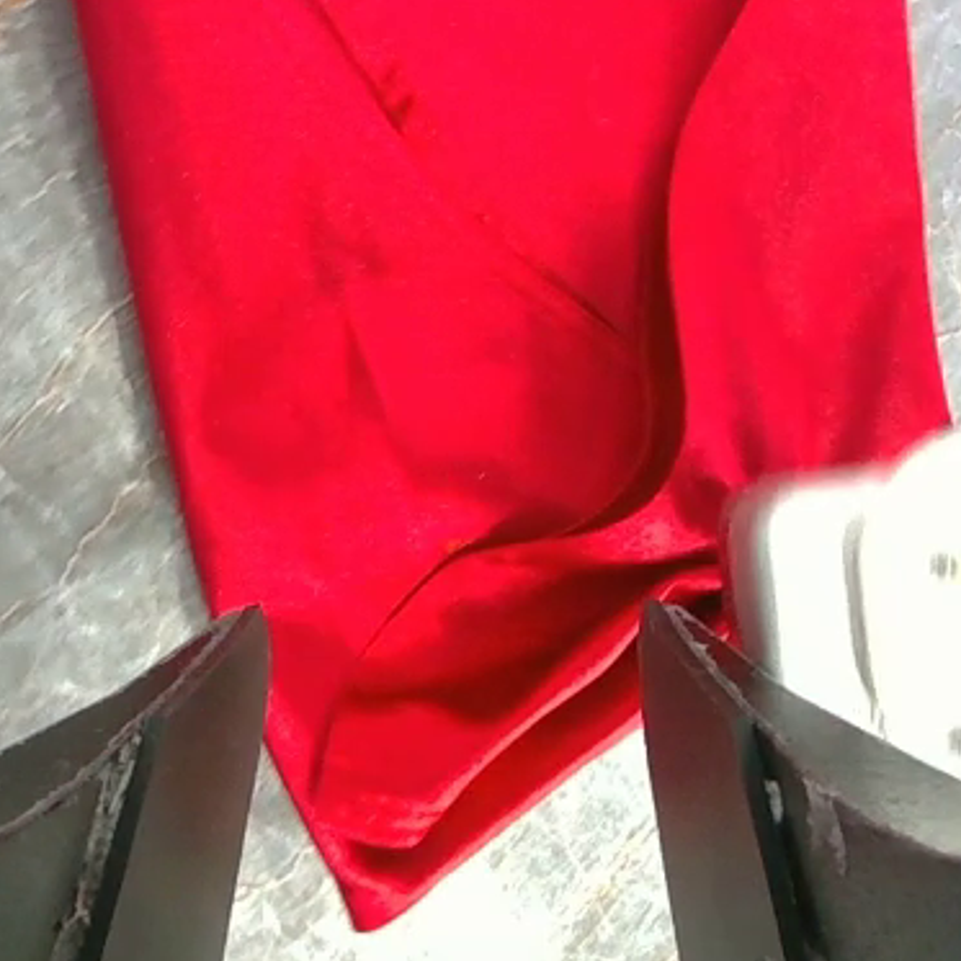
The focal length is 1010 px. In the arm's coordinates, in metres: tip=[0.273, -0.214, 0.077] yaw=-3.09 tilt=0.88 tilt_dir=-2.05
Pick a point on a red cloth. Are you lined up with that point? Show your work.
Red cloth: pixel (519, 207)
Spot straight below the gripper: (281, 557)
Offset right in the image ≈ 0.059 m
Offset up in the image ≈ 0.073 m
Image right, in the arm's axes = (cos(yaw), sin(yaw)) = (cos(-3.09), sin(-3.09)) = (-0.999, -0.052)
Image up, in the arm's axes = (-sin(yaw), cos(yaw)) = (0.052, -0.999)
Move = offset right × image right + offset up × image up = 0.059 × (-0.999, -0.052) + 0.073 × (0.052, -0.999) = (-0.055, -0.076) m
Goal = tip + move = (0.273, -0.214) + (-0.055, -0.076) = (0.218, -0.290) m
Length of the move = √((-0.055)² + (-0.076)²) = 0.094 m
Lined up (within 0.02 m)? 0.094 ≥ 0.02, so no
